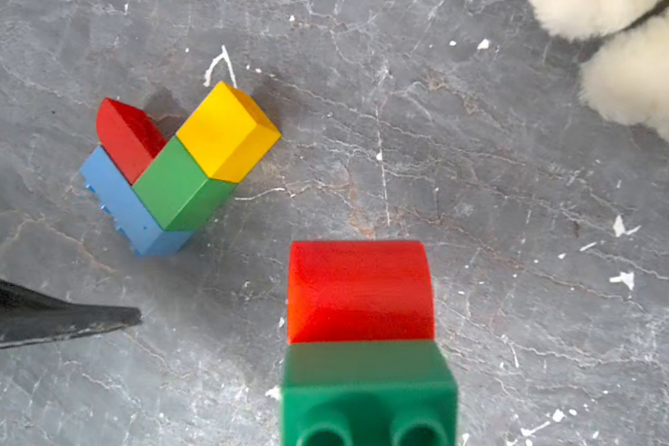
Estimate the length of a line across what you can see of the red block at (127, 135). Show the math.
Real size ≈ 4.4 cm
Endpoints: (101, 104), (150, 163)
Apparent size = √((150 − 101)² + (163 − 104)²) = 77 px
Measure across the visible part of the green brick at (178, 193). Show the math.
Real size ≈ 3.7 cm
Endpoints: (156, 220), (199, 168)
Apparent size = √((199 − 156)² + (220 − 168)²) = 67 px
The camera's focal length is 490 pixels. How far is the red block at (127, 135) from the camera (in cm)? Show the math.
Distance = focal length × real size / apparent size = 490 × 4.4 / 77 = 28.0 cm
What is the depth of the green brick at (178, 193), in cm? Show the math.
Distance = focal length × real size / apparent size = 490 × 3.7 / 67 = 27.1 cm
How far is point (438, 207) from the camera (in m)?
0.265
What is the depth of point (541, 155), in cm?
25.2
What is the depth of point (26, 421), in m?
0.330
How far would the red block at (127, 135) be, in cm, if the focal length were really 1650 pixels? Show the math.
Distance = focal length × real size / apparent size = 1650 × 4.4 / 77 = 94.3 cm
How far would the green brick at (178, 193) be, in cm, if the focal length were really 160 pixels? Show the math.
Distance = focal length × real size / apparent size = 160 × 3.7 / 67 = 8.8 cm
